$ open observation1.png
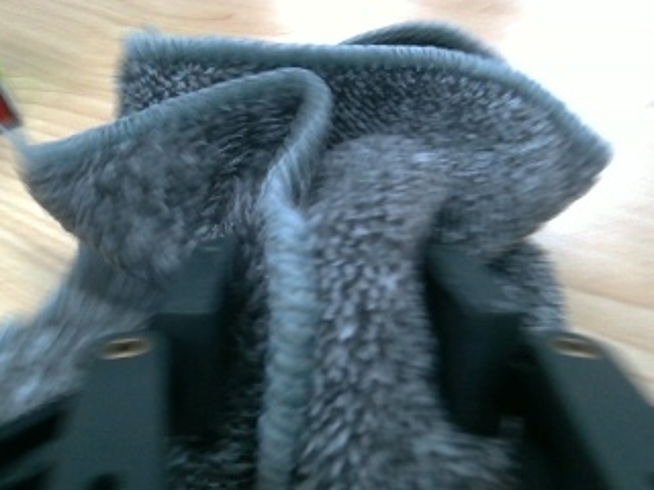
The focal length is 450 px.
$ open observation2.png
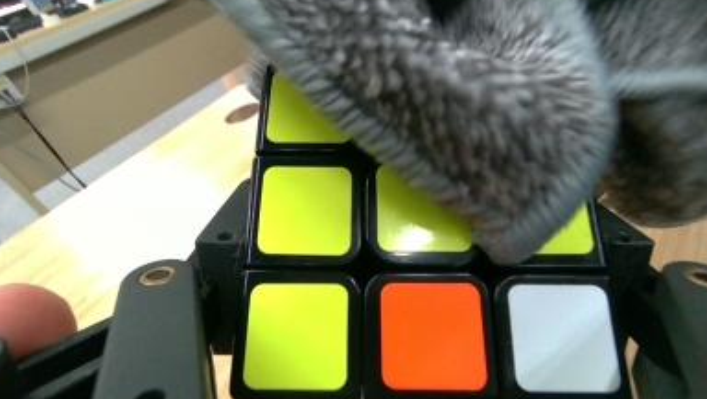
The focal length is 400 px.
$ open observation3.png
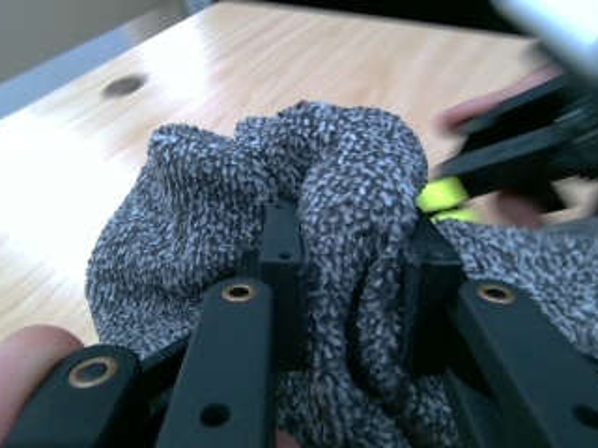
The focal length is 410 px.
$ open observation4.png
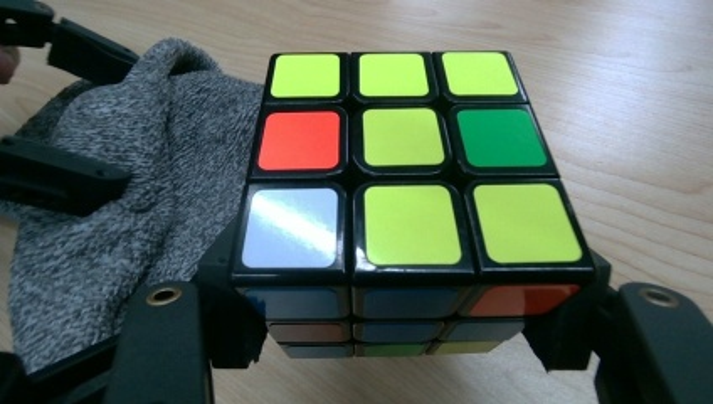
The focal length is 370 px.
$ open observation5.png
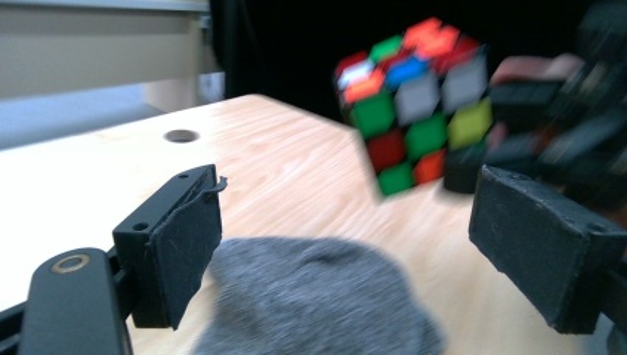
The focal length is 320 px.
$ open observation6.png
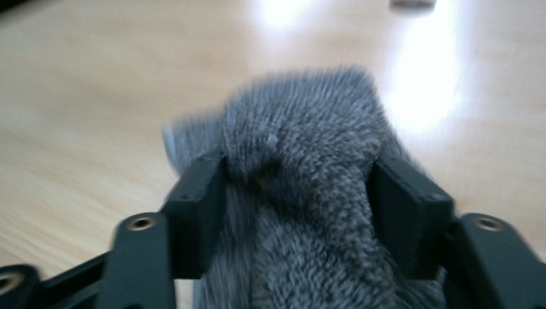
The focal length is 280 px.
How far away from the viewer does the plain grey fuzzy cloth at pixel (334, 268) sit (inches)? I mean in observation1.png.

3.2 inches

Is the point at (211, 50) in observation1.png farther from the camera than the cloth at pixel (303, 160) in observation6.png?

yes

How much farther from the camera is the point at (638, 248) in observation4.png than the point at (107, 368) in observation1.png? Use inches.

3.8 inches

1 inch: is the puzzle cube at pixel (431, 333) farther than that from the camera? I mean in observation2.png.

yes

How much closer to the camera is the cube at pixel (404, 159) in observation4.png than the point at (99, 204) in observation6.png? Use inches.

4.0 inches

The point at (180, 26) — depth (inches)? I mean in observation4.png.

11.7 inches

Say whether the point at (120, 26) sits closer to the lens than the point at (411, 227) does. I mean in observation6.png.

no

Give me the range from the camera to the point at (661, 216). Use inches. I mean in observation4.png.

6.4 inches

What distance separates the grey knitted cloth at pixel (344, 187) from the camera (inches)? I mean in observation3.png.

3.4 inches

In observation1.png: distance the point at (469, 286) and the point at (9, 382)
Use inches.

3.9 inches

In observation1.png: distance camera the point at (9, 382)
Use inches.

3.6 inches

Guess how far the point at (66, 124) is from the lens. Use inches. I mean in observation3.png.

16.8 inches

